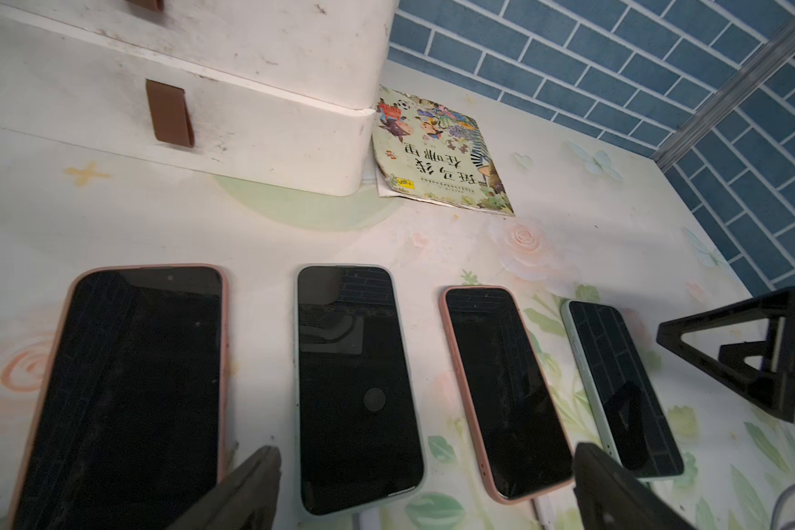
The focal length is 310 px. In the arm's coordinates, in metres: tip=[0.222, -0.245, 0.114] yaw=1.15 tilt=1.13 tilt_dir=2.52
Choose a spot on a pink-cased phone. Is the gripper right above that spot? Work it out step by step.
Pink-cased phone: pixel (495, 494)
Going straight down, the gripper lands at: (361, 475)
Error right in the image ≈ 0.086 m
Error up in the image ≈ -0.008 m
Image right, in the arm's axes = (cos(yaw), sin(yaw)) = (cos(1.15), sin(1.15)) = (0.408, 0.913)
Image up, in the arm's axes = (-sin(yaw), cos(yaw)) = (-0.913, 0.408)
Move = error right × image right + error up × image up = 0.086 × (0.408, 0.913) + (-0.008) × (-0.913, 0.408) = (0.042, 0.075) m
Target = tip + move = (0.222, -0.245) + (0.042, 0.075) = (0.264, -0.170) m
Distance to move = √(0.042² + 0.075²) = 0.086 m
Lined up (within 0.02 m)? 0.086 ≥ 0.02, so no
